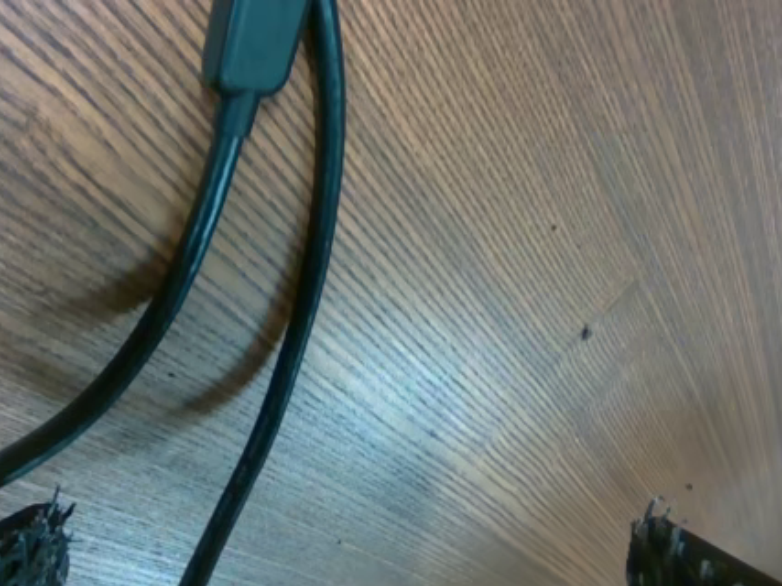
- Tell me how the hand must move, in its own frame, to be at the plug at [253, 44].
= 1.8 cm left / 7.2 cm up / 4.7 cm forward
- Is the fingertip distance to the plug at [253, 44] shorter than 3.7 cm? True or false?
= False
